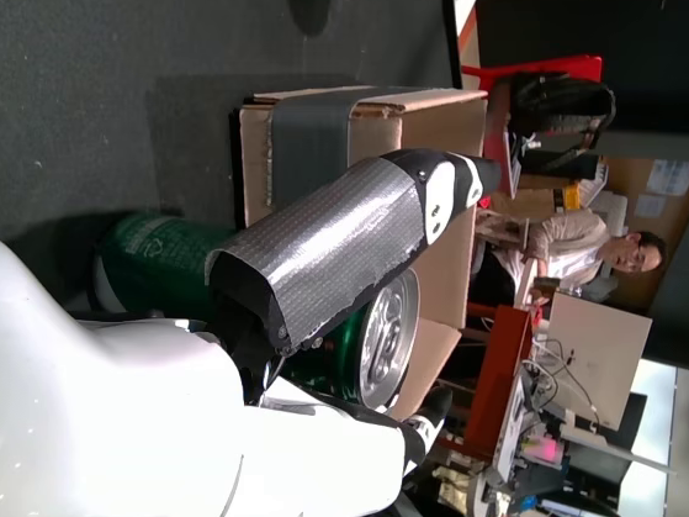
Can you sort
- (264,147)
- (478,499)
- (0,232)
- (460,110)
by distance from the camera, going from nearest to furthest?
(0,232), (264,147), (460,110), (478,499)

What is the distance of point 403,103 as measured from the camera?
0.776 ft

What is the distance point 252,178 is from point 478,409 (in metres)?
1.131

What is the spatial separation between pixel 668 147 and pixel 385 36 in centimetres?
364.7

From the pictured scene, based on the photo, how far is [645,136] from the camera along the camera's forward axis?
130.80 inches

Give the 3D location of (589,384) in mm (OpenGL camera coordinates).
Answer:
(884, -453, -1720)

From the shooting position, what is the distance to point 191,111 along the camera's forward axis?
0.242 metres

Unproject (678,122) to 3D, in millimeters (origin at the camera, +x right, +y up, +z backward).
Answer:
(2264, 920, -3226)

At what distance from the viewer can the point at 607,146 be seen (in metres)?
3.509

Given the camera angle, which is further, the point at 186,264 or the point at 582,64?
the point at 582,64

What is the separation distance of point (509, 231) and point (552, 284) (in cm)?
59.1

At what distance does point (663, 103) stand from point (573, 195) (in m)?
0.996

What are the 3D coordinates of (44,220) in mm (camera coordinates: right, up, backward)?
(-116, 15, -185)

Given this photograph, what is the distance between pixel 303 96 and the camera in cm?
26.6

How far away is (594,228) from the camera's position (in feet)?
7.568

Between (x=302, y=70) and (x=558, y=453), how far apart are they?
1.635 metres

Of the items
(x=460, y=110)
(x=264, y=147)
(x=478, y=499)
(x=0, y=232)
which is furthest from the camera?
(x=478, y=499)

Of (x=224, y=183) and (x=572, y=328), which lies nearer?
(x=224, y=183)

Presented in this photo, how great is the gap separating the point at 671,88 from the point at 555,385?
2.671 m

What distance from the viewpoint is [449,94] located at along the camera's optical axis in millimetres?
310

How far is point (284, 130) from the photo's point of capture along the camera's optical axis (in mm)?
253

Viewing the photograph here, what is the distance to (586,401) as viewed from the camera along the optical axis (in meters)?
1.678

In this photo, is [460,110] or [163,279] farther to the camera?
[460,110]
